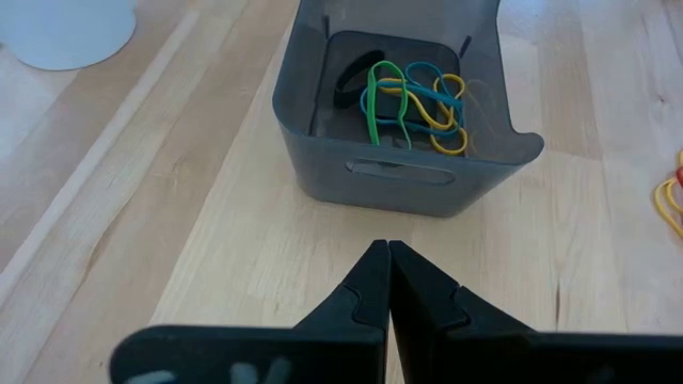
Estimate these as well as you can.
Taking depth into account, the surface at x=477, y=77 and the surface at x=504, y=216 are 0.111 meters apart.
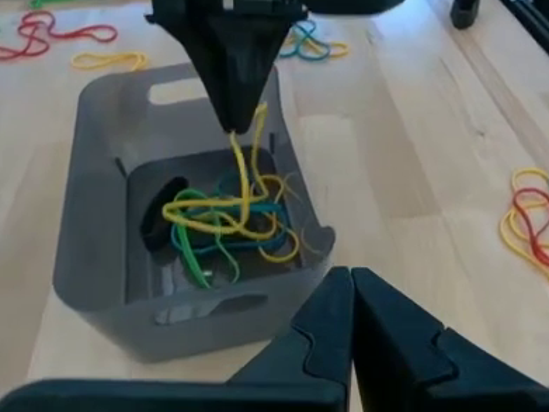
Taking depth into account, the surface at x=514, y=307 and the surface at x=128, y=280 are 0.253 meters apart.
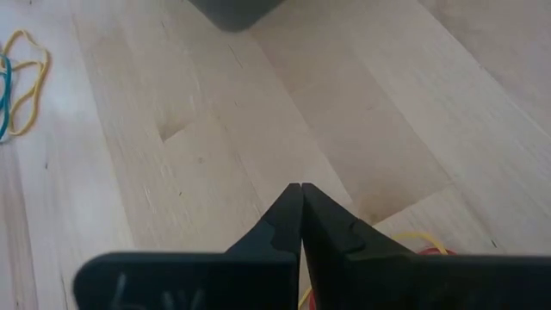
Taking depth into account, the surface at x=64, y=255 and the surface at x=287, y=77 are 0.207 meters apart.
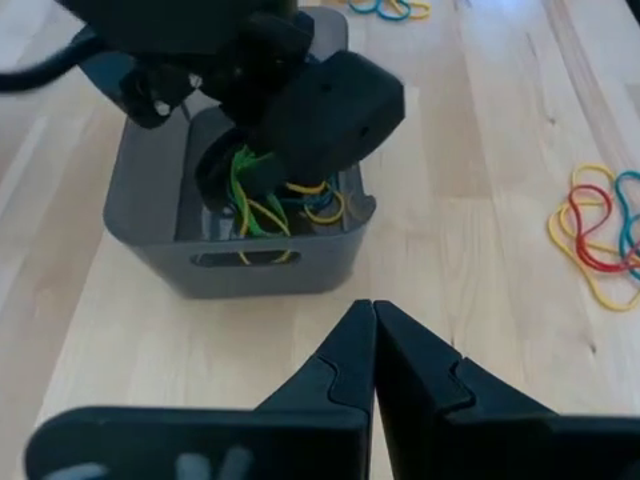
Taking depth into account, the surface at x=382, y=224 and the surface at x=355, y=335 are 0.231 meters apart.
